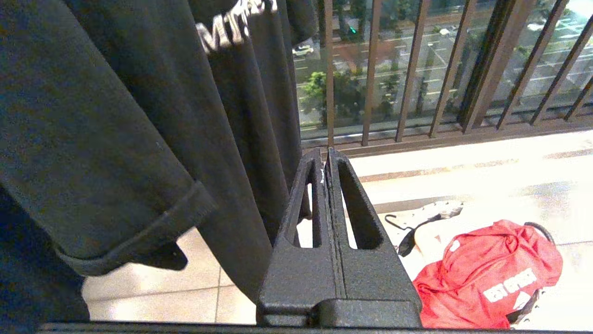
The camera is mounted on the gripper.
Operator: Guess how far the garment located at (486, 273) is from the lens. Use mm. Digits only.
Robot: 706
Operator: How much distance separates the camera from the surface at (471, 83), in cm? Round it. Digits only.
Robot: 101
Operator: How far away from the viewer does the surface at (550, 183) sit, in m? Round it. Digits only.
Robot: 1.20
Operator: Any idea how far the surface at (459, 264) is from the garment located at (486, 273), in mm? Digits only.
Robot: 59
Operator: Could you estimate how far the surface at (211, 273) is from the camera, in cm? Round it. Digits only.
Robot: 115
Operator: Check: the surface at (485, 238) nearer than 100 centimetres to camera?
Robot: Yes
